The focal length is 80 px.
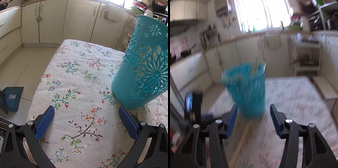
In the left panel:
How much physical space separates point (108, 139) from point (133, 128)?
57 mm

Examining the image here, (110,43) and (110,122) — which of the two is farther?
(110,43)

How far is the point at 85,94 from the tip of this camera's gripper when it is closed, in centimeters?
2.1

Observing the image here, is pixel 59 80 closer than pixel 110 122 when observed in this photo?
No

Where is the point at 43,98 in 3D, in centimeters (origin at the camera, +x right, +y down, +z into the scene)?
(-6.9, 2.5, 12.1)

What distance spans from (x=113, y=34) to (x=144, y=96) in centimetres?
97.9

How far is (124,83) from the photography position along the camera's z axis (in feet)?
0.406

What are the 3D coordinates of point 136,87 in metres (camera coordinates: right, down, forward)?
(0.081, 0.006, 0.104)

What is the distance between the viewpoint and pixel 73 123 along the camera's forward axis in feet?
0.356

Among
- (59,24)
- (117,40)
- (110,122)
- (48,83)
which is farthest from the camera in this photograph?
(117,40)

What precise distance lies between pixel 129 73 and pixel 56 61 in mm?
161

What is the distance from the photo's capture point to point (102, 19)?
665 millimetres

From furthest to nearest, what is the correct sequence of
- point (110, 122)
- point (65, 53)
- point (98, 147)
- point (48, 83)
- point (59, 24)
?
1. point (59, 24)
2. point (65, 53)
3. point (48, 83)
4. point (110, 122)
5. point (98, 147)

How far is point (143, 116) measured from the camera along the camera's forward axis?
0.441 ft

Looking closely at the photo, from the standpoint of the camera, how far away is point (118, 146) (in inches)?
3.58

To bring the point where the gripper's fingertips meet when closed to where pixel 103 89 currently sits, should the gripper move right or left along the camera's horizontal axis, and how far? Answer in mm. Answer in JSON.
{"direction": "right", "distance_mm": 36}

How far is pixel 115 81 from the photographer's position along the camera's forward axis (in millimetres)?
151

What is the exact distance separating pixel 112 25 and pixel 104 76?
89.2 centimetres

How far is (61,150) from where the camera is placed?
7.8cm

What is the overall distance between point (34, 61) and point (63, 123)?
3.064 ft

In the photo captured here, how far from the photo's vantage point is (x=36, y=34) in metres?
0.810

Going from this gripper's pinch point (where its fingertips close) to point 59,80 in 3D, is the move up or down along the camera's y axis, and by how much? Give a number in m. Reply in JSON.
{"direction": "up", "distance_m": 0.041}

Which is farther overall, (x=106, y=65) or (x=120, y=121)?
(x=106, y=65)

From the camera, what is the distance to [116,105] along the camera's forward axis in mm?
144

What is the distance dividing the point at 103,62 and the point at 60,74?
0.130 metres

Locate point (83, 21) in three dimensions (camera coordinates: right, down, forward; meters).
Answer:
(-0.011, -0.724, 0.710)

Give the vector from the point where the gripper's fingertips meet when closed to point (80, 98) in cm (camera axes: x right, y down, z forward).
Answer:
(-1.0, -0.9, 0.7)
